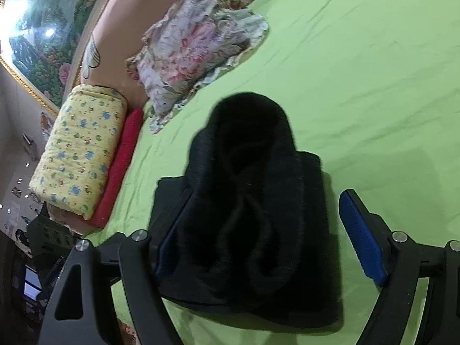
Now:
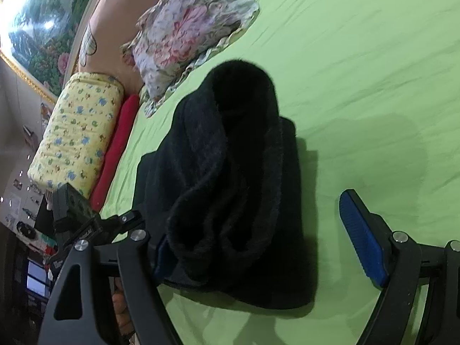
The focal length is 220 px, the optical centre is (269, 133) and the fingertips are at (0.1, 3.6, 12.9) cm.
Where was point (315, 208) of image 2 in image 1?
[337, 237]
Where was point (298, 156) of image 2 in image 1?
[324, 190]
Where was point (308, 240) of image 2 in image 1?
[331, 267]
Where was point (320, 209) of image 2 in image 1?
[343, 239]
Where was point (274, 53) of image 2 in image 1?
[287, 77]
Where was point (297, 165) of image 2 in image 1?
[323, 198]
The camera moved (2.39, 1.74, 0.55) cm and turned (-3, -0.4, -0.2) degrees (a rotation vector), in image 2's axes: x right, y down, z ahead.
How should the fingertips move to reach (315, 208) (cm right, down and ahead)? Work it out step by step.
Match in image 1: (337, 237)
Lens distortion: too large to triangulate
Depth ≈ 12.4 cm
Right of the camera ≈ 2.7 cm
Down from the camera ≈ 4.5 cm
From the fingertips = (right, down, depth) - fingertips = (2.7, 4.5, 12.4) - (0.1, 3.6, 12.9) = (2.6, 0.9, -0.5) cm
If I closed now, would that point be between the fingertips? maybe
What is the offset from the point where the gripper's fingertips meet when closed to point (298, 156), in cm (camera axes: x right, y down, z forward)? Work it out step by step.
Match in image 1: (324, 190)
Lens distortion: too large to triangulate
Depth ≈ 15.6 cm
Right of the camera = (x - centre x) × depth / focal length = (298 - 269) × 15.6 / 220 = 2.1 cm
Down from the camera = (y - centre y) × depth / focal length = (156 - 133) × 15.6 / 220 = 1.6 cm
From the fingertips = (right, down, depth) - fingertips = (2.1, 1.6, 15.6) - (0.1, 3.6, 12.9) = (2.0, -2.0, 2.7) cm
If I closed now, would that point be between the fingertips? no
